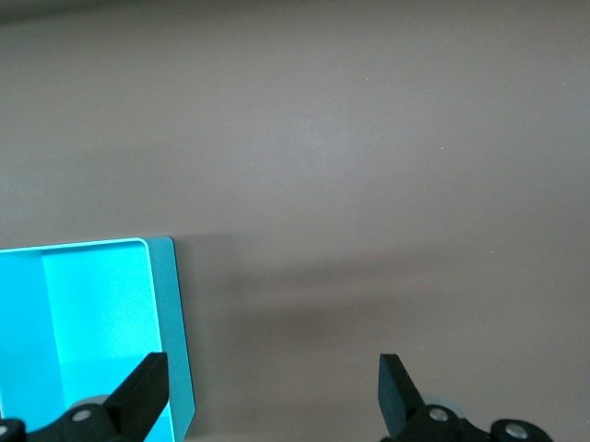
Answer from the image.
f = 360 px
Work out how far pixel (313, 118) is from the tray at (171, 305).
Around 13.7 in, point to point.
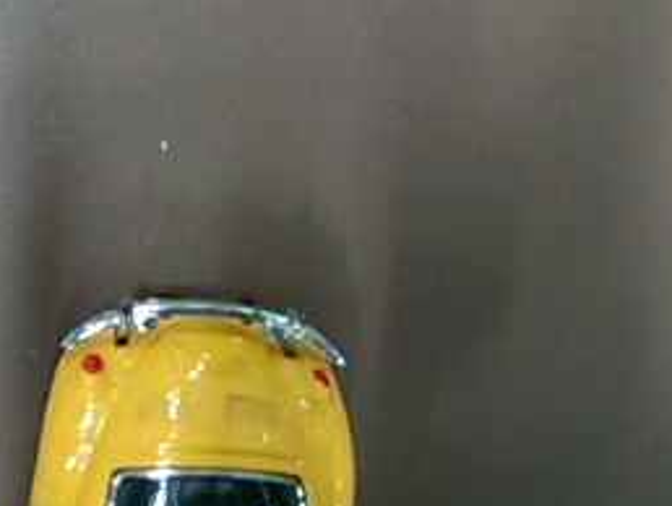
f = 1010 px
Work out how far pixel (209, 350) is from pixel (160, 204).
Around 1.1 in, point to point.
